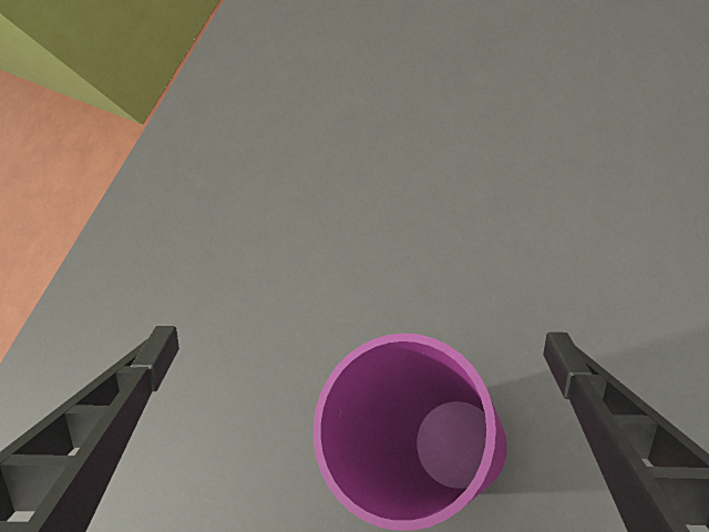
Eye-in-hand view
Q: Out of the cup at (407,432) and point (195,118), which is closer in?
A: The cup at (407,432)
Q: I want to know how far point (660,49) is from the camera. Measure in inches.
A: 12.5 inches
Q: How far does point (1,328) sit from the cup at (407,432), in inches?
A: 57.0 inches
Q: At what distance from the camera does point (417,228) appear, in inches?
A: 13.2 inches
Q: How far away from the viewer does point (17,171) sit, in inches?
A: 63.5 inches
Q: So how far away from us is point (536,104) in this picture, in inches?
A: 13.2 inches
Q: What distance separates point (1,328) from the camera, in inches?
A: 56.0 inches
